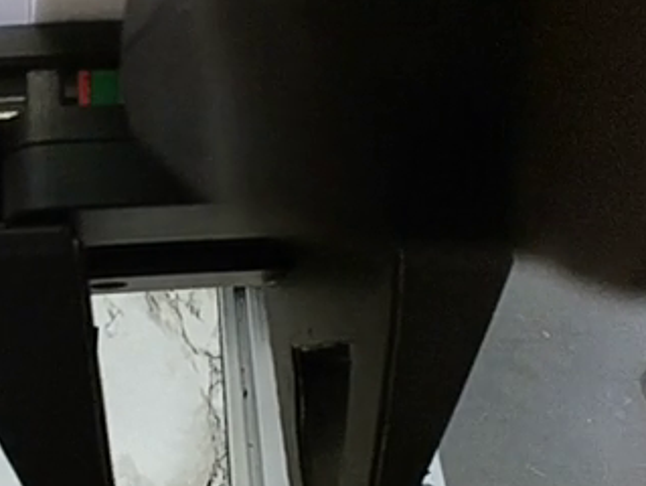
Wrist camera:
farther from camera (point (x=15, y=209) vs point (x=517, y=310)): point (x=517, y=310)
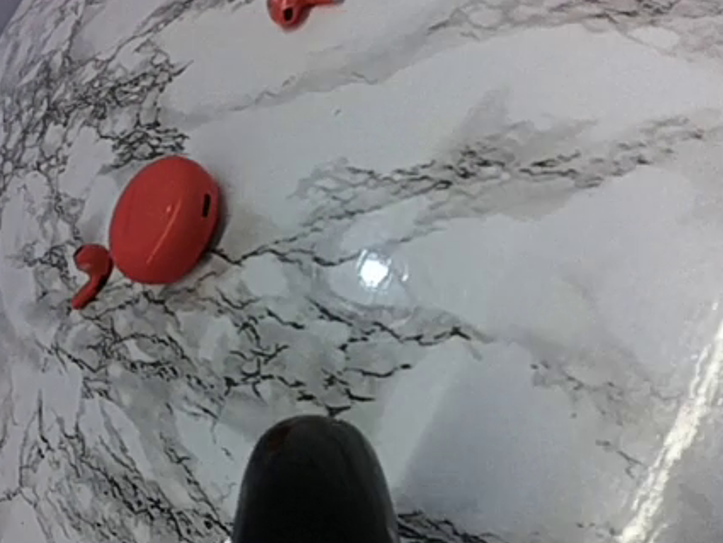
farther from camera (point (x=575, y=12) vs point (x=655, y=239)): point (x=575, y=12)
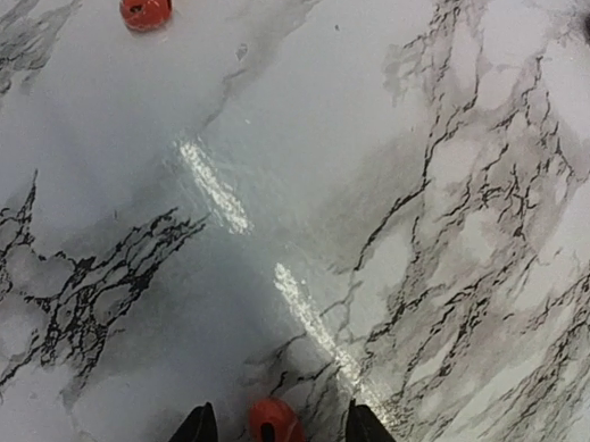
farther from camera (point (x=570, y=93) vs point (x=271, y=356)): point (x=570, y=93)
